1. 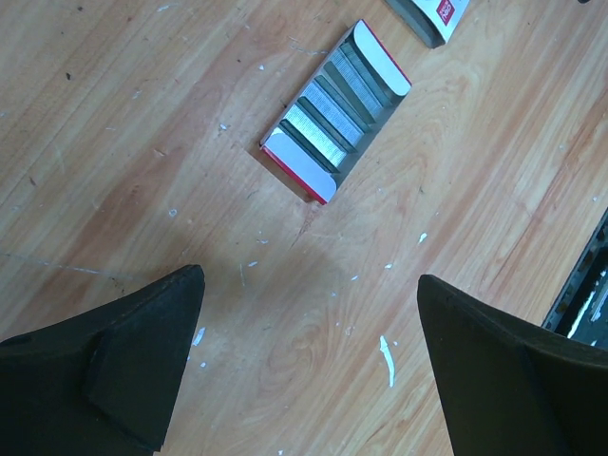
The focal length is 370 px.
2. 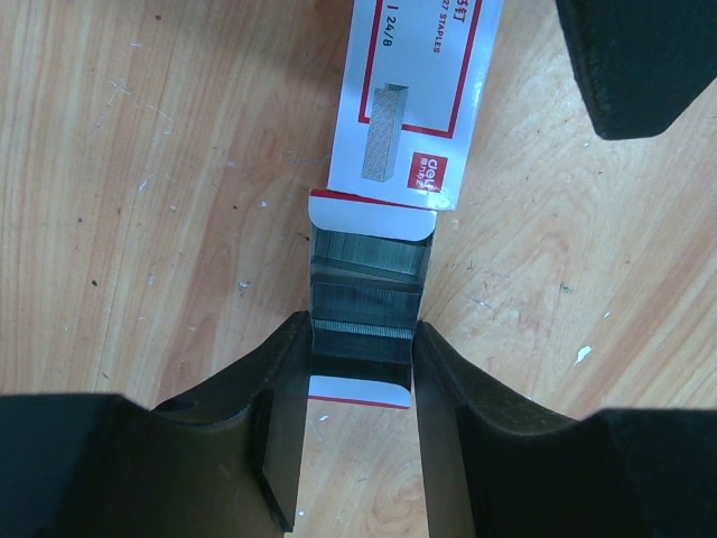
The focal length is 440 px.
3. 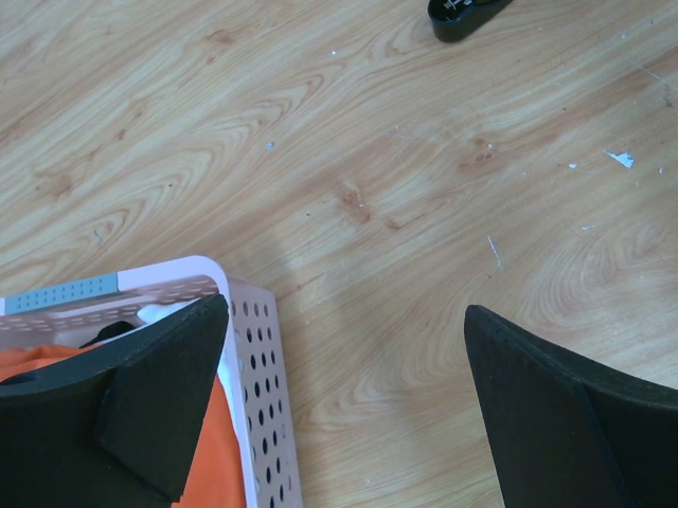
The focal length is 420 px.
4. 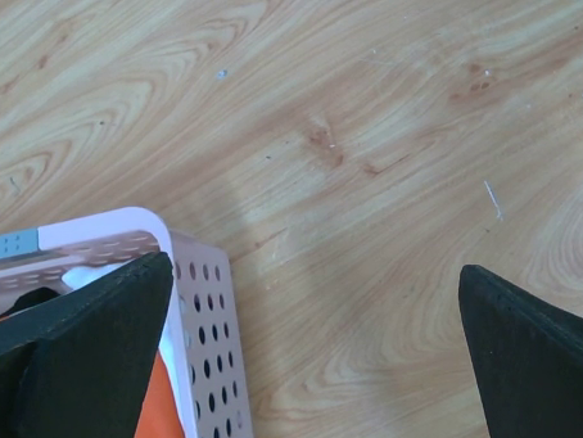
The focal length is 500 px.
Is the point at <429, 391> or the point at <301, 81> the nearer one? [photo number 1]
That's the point at <301, 81>.

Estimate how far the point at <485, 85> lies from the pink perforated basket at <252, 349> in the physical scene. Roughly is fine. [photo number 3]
It's about 225 mm.

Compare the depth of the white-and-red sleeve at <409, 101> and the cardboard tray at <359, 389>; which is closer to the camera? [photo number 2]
Should be the white-and-red sleeve.

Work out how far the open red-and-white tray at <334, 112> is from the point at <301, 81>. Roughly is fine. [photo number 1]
Roughly 20 mm.

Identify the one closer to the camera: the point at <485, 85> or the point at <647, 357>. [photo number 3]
That's the point at <647, 357>.

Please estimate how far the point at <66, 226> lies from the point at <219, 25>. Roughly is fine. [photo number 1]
Somewhere around 95 mm.

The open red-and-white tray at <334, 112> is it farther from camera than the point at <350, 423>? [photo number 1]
nope

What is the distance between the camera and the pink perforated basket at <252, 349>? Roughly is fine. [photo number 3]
It's 230 mm away.

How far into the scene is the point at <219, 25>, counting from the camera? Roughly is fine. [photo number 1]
Depth: 142 mm.

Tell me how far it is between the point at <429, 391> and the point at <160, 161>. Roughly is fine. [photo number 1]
Looks like 199 mm.

